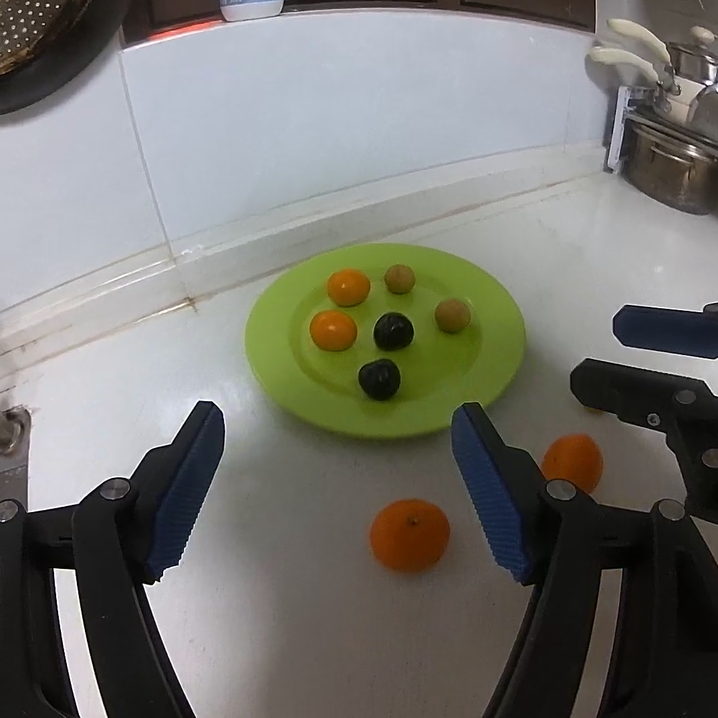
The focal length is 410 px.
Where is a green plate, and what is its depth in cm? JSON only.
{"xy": [496, 343], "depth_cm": 29.6}
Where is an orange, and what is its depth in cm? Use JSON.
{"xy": [410, 535], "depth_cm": 17.5}
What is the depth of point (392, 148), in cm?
42.1
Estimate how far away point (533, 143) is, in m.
0.52
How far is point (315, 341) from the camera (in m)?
0.31
